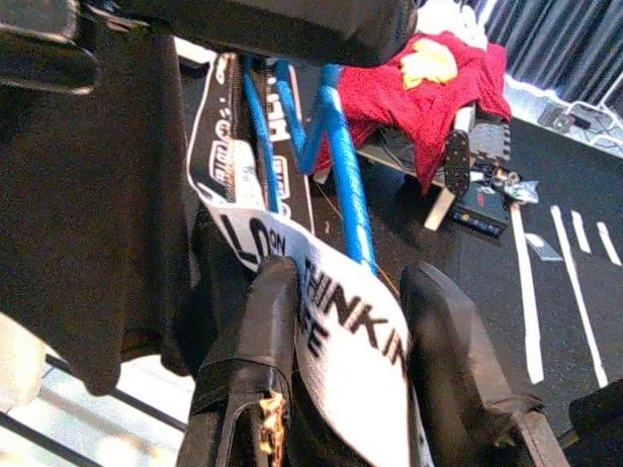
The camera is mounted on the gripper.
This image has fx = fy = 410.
pixel x=269, y=298 depth from viewpoint:
8.0 centimetres.
distance from camera to pixel x=176, y=117:
34.1 centimetres.
lens-to-pixel x=227, y=371 distance:
6.7 centimetres.
foreground pick, pixel x=566, y=268 vs pixel x=99, y=239:
Pixel x=99, y=239.
